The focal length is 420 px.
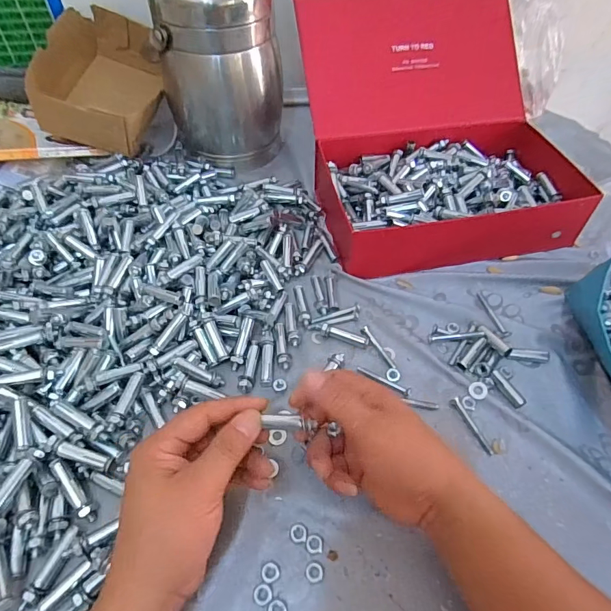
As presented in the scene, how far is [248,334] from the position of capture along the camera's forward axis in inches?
16.78

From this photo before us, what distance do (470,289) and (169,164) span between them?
1.454 ft

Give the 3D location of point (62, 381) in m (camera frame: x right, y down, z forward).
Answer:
(-0.221, 0.069, 0.386)

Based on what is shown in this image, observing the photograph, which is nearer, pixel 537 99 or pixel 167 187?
pixel 167 187

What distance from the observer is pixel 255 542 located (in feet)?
1.060

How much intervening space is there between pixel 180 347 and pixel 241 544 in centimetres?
18.4

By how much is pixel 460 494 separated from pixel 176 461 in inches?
7.22

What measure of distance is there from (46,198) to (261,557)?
476 mm

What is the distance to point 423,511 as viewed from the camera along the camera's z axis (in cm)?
27.6

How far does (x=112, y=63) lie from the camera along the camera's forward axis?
2.156ft

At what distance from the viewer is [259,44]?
527 millimetres

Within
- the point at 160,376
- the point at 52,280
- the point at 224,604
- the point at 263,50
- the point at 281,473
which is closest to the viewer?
the point at 224,604

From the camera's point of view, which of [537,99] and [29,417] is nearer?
[29,417]

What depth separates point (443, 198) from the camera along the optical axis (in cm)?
49.0

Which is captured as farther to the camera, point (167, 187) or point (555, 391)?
point (167, 187)

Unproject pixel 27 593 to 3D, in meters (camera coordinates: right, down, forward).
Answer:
(-0.193, 0.200, 0.297)

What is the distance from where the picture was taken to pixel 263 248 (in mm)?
494

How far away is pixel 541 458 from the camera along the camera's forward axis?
362 mm

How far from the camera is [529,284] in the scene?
48.9cm

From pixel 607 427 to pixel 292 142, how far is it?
22.04 inches

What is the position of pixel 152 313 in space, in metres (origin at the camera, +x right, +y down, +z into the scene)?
(-0.154, 0.008, 0.425)

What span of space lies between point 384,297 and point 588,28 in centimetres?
83.8

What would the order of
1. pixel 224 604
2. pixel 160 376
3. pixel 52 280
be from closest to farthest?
pixel 224 604 < pixel 160 376 < pixel 52 280
